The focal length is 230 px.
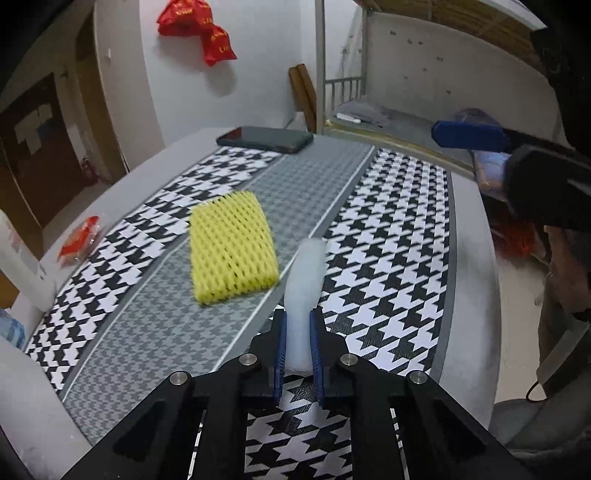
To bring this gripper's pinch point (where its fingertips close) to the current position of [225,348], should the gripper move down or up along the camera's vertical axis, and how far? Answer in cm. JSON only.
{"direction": "down", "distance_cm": 2.5}

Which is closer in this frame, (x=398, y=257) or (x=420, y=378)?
(x=420, y=378)

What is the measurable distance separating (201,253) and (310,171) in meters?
0.17

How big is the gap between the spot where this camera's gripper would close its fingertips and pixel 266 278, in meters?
0.04

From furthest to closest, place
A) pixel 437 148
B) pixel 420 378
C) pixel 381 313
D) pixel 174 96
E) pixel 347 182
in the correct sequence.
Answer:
1. pixel 437 148
2. pixel 174 96
3. pixel 347 182
4. pixel 381 313
5. pixel 420 378

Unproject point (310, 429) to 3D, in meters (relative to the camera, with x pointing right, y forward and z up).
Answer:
(0.007, 0.101, -0.097)

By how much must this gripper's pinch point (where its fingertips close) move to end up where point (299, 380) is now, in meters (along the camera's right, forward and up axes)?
(0.001, -0.009, -0.039)

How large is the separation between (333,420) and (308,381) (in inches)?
1.15

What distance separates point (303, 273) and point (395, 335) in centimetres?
7.5

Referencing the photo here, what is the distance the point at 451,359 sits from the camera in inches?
4.70

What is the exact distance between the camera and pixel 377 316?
0.481 feet

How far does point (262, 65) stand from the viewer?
50.37 inches

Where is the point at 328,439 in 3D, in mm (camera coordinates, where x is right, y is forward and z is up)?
(18, 96, -102)

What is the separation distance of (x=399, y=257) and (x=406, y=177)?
15.3cm

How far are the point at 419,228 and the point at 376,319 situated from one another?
0.373 ft

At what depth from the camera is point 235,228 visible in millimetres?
188

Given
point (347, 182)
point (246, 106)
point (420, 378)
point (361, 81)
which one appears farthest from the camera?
point (361, 81)

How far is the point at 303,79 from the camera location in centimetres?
167.9

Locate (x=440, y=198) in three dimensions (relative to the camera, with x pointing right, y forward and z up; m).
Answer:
(0.180, 0.239, 0.074)

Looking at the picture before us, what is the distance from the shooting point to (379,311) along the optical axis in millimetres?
149

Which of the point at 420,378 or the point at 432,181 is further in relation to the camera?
the point at 432,181

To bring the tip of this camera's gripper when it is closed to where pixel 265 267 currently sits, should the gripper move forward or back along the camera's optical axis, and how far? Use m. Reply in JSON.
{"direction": "forward", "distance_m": 0.030}

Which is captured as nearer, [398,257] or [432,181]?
[398,257]

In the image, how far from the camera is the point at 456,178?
0.28 metres

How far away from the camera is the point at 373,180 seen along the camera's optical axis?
0.26 m

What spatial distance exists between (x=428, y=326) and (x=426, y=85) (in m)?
2.16

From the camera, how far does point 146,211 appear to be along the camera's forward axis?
0.796ft
